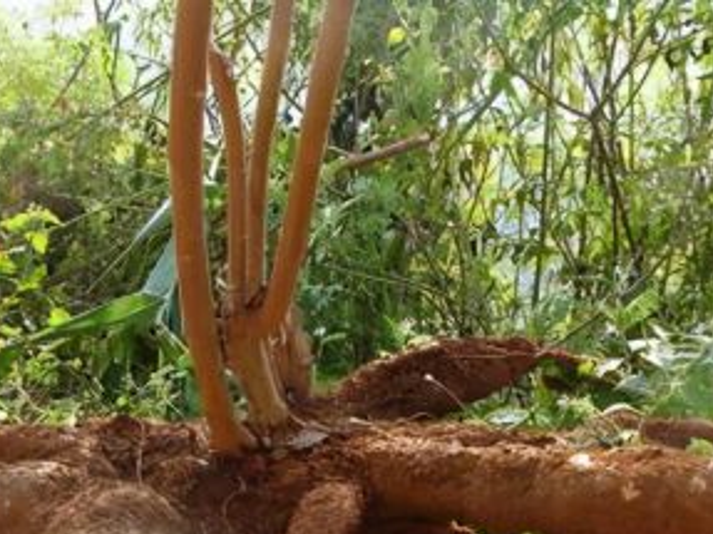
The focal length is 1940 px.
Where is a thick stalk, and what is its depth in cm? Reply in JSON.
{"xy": [239, 343], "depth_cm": 175.3}
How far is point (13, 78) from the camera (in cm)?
267.3
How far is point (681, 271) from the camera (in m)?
2.449
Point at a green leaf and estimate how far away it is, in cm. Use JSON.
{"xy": [83, 329], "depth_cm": 216.4}
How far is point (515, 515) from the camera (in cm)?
161.6
